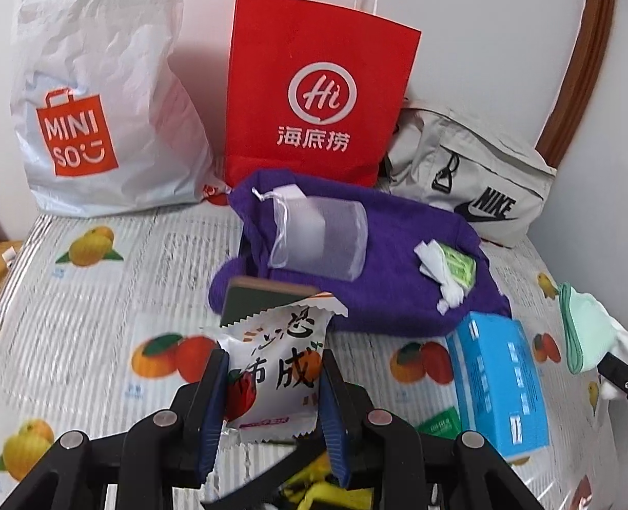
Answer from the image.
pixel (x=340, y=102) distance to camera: 0.366 m.
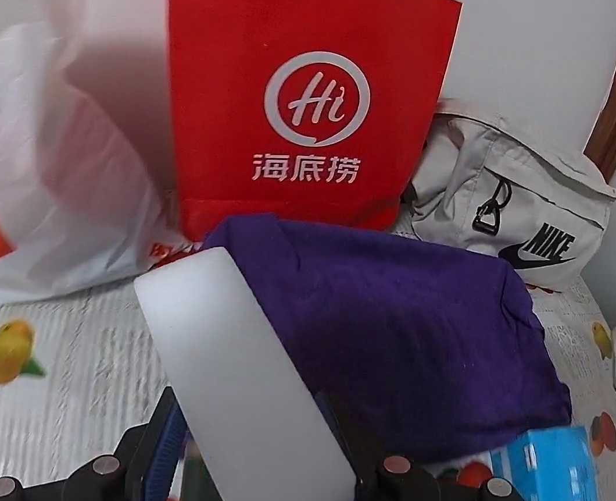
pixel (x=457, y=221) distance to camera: 0.370 m.
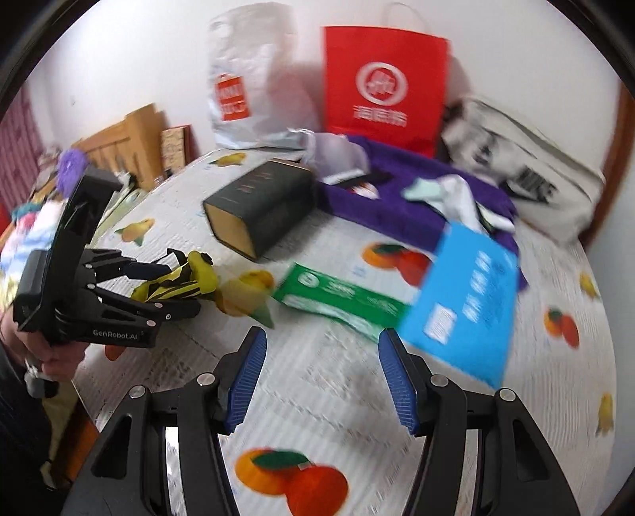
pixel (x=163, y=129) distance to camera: 0.688 m.
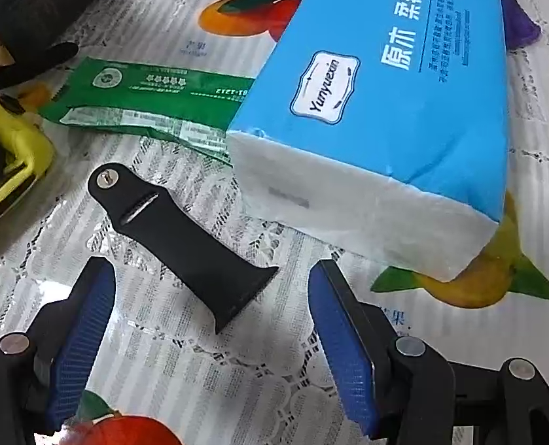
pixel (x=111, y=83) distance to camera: 0.190 m.
